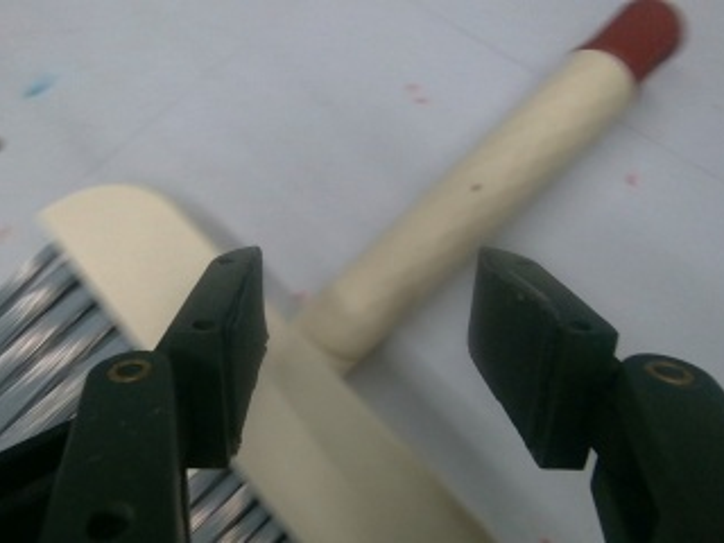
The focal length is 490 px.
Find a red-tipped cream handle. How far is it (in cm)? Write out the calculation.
Location: (557, 121)
Endpoints: (473, 154), (521, 205)
Size in the image = √((521 - 473)² + (205 - 154)²) = 70 px
Real size ≈ 2.0 cm
Distance from the camera = focal length · real size / size in the image = 490 · 2.0 / 70 = 14.0 cm
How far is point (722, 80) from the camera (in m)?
0.165
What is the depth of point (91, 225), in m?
0.129
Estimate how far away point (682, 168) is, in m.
0.155
